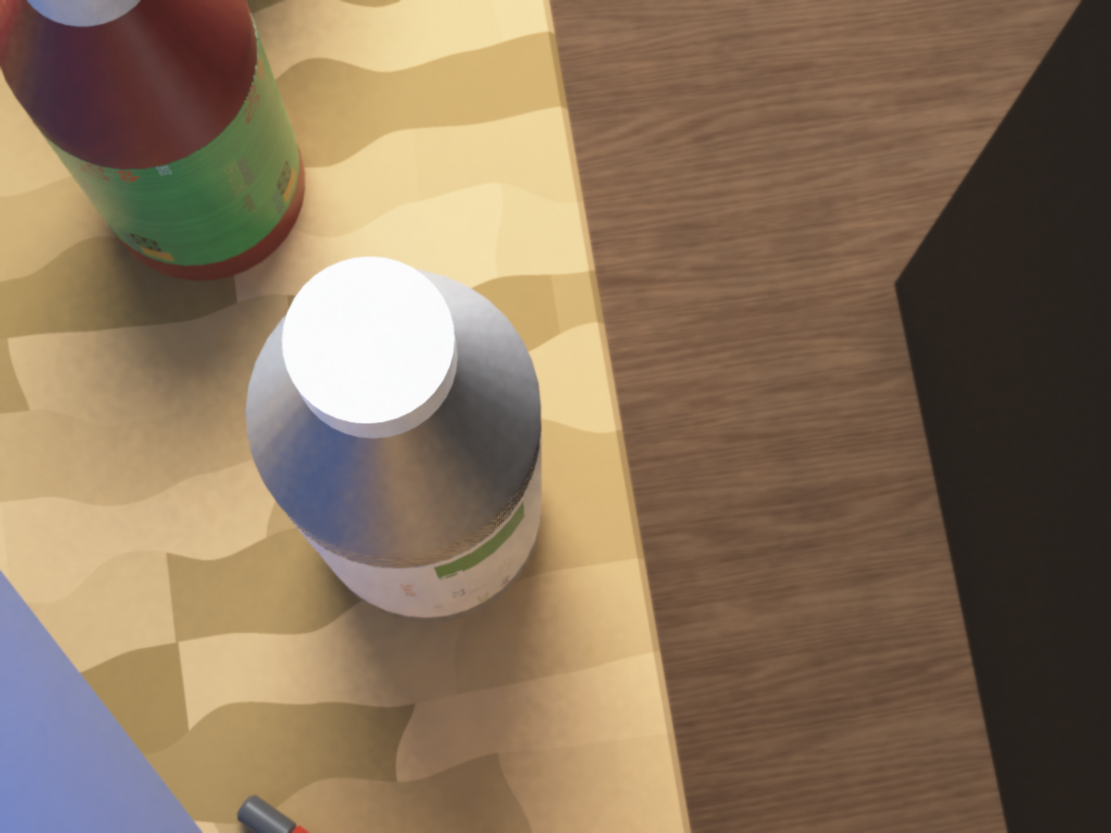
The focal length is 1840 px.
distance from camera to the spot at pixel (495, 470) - 36 centimetres.
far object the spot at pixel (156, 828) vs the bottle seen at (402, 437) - The spot at pixel (156, 828).
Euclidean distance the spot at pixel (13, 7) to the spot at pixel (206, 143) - 5 centimetres.
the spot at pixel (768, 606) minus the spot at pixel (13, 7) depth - 98 centimetres.
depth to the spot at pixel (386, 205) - 52 centimetres.
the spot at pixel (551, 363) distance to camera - 51 centimetres.
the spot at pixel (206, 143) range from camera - 43 centimetres.
